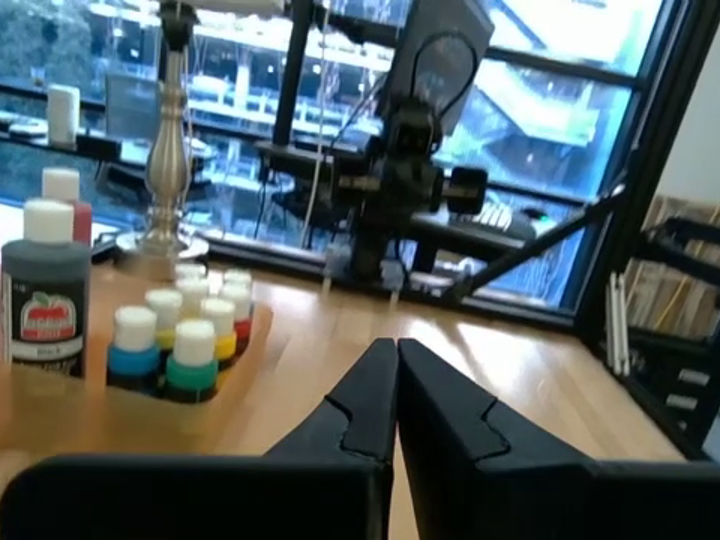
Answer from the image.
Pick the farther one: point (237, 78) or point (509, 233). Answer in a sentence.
Looking at point (237, 78) and point (509, 233), the one further back is point (237, 78).

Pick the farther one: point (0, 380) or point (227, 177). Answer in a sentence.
Looking at point (0, 380) and point (227, 177), the one further back is point (227, 177).

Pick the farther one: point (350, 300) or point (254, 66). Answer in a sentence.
Looking at point (350, 300) and point (254, 66), the one further back is point (254, 66).

